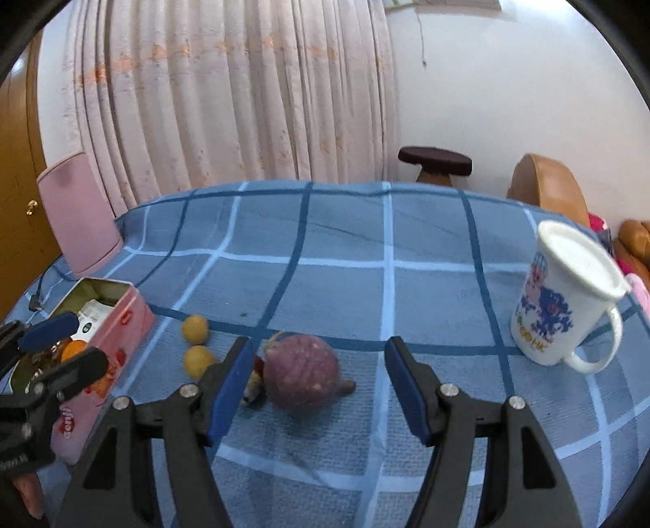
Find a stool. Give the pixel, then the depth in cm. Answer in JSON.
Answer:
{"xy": [434, 162], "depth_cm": 156.6}

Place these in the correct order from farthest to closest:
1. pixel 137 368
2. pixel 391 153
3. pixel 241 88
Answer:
pixel 391 153
pixel 241 88
pixel 137 368

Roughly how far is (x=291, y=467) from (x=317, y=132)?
168.6cm

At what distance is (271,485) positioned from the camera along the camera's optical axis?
0.349ft

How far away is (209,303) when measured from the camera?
0.23 m

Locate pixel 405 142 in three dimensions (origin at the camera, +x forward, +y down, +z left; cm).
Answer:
(206.4, -133.3, -86.3)

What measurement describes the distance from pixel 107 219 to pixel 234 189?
0.28m

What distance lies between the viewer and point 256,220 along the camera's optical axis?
12.53 inches

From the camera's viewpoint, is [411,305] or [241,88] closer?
[411,305]

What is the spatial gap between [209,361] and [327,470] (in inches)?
4.35

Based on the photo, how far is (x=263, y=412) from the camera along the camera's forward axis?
0.15m

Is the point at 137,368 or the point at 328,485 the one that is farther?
the point at 137,368

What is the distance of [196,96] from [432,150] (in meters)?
1.78

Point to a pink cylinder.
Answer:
(76, 219)

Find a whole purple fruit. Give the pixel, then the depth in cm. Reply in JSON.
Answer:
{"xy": [300, 371], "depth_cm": 12.4}

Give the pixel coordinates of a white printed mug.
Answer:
(564,296)

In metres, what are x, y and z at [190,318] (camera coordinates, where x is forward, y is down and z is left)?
(0.196, 0.035, 0.111)

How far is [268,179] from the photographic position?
1.35m

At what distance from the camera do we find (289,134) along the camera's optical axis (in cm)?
125.9

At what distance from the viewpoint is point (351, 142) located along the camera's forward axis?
171.4 cm

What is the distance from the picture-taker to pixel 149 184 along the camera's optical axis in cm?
83.5

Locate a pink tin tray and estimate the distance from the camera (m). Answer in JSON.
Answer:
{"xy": [118, 320], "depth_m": 0.171}
